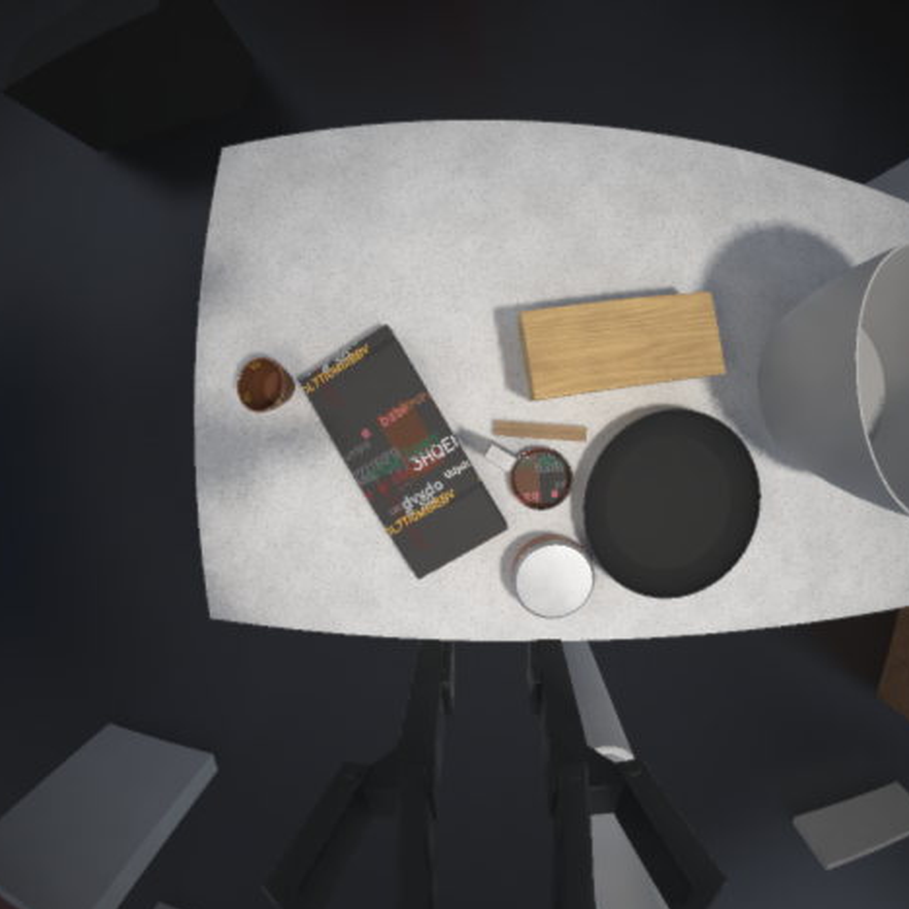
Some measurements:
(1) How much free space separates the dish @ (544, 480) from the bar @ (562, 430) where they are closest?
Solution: 8 mm
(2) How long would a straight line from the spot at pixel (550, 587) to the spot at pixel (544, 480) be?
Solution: 110 mm
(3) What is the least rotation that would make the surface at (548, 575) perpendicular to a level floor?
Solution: 90 deg
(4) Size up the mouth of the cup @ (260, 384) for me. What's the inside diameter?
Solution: 51 mm
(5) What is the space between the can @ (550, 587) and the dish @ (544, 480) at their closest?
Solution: 27 mm
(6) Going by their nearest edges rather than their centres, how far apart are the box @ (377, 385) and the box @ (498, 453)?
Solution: 18 mm
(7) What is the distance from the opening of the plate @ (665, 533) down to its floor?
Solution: 22 mm
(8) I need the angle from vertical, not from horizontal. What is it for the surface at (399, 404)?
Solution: 90 deg
